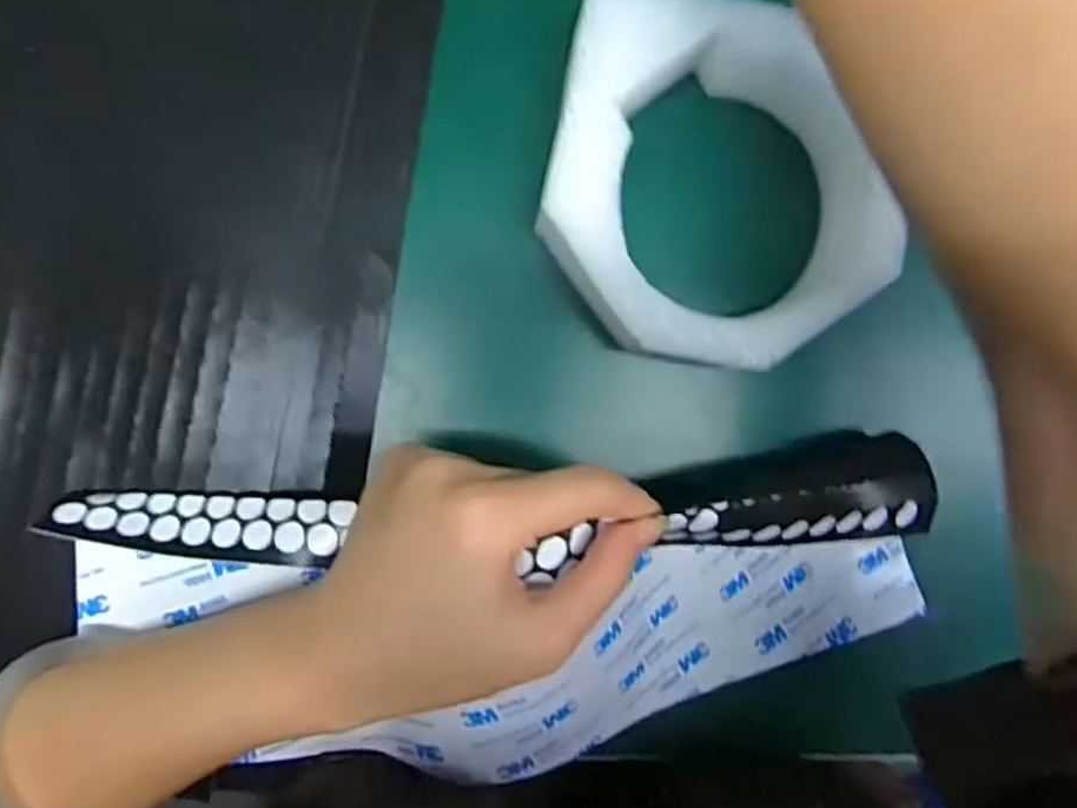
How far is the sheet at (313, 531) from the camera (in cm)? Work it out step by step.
Opposite edges: (34, 531), (924, 457)
Real span ≈ 30.1 cm
Apparent span = sqrt((924 - 34)^2 + (531 - 457)^2) = 893 px
Focal length ≈ 720 px
Distance = focal length * real span / apparent span = 720 * 30.1 / 893 = 24.3 cm
